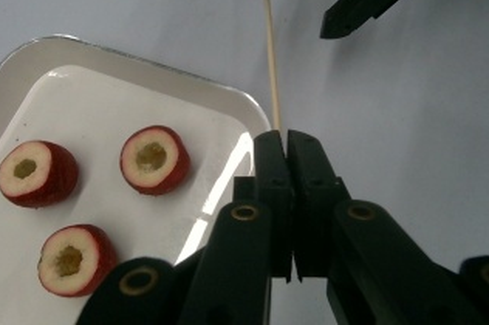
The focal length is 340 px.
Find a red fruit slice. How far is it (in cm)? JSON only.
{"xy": [153, 158], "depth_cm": 14.9}
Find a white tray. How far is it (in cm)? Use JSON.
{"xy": [71, 95], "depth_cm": 18.2}
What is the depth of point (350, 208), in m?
0.070
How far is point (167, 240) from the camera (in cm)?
15.4
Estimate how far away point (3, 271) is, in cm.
15.7
